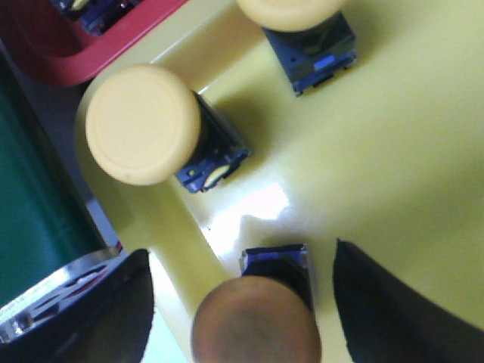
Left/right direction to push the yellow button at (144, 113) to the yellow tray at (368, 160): right.
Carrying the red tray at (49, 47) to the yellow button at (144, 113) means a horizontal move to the right in the frame.
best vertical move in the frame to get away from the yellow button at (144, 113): down
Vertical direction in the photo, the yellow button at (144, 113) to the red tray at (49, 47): up.
